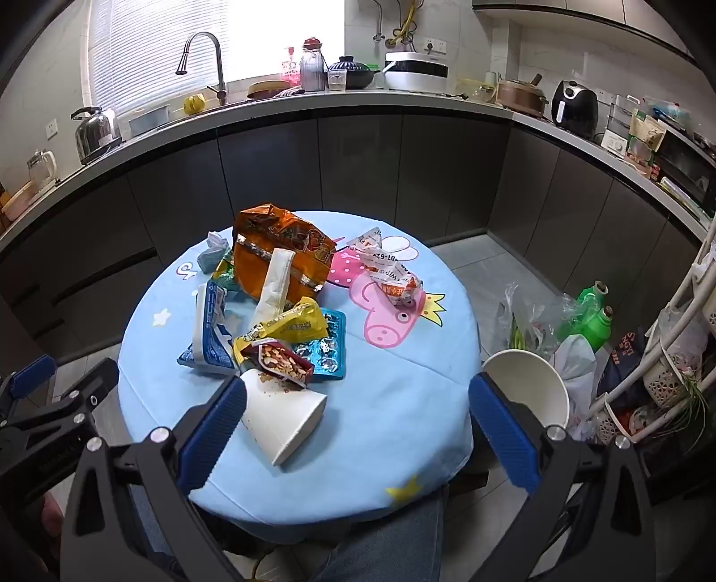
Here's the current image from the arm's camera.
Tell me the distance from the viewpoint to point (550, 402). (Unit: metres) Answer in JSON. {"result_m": 0.398}
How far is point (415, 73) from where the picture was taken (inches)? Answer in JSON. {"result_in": 35.6}
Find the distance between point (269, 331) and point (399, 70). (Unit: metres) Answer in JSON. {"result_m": 1.284}
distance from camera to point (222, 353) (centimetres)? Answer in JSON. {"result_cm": 29.4}
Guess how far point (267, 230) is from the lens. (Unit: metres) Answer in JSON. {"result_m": 0.357}
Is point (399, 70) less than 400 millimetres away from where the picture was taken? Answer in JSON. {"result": false}
